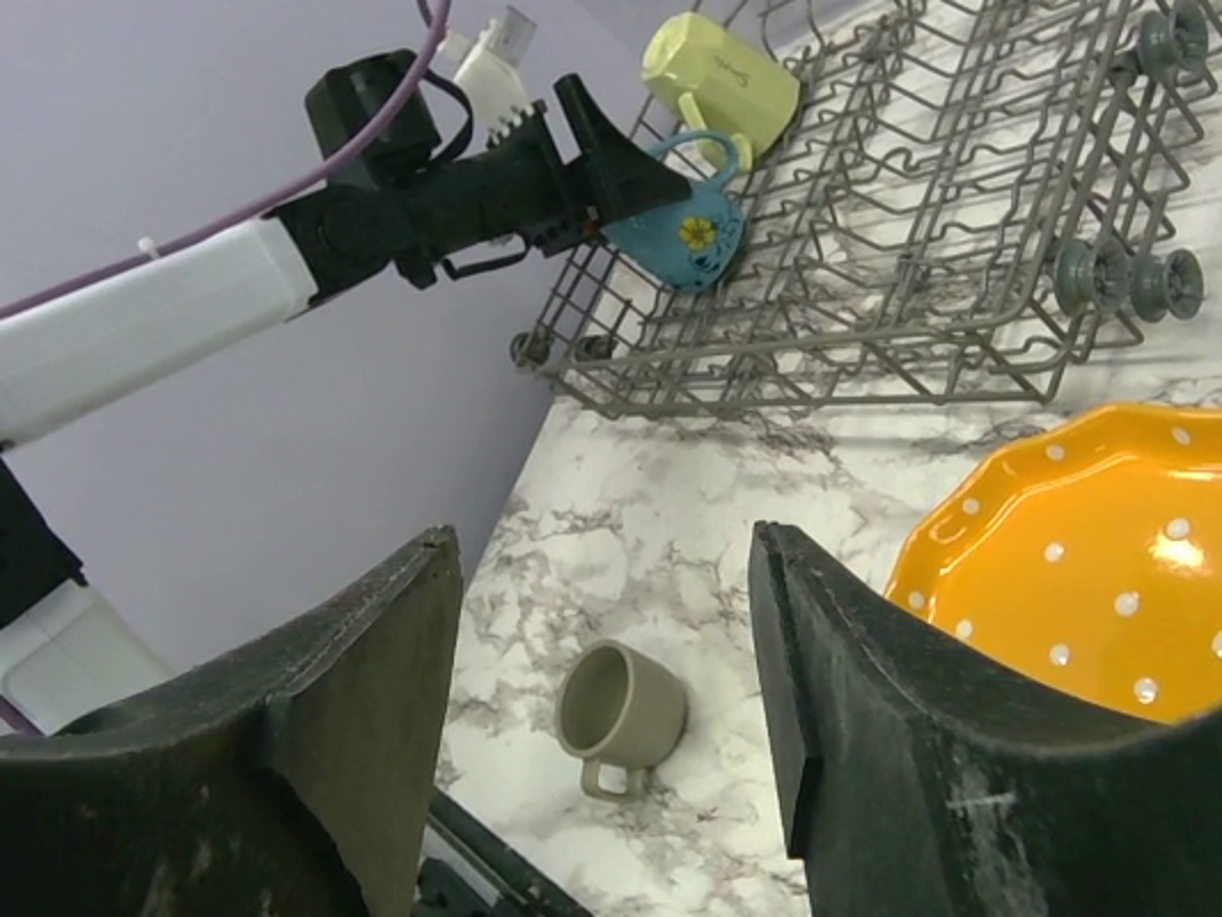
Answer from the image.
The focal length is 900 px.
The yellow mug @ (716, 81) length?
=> 12.8 centimeters.
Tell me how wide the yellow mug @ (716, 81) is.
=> 8.0 centimeters.
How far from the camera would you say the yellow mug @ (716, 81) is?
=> 70.0 centimeters.
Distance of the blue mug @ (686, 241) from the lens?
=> 67.4 centimeters.
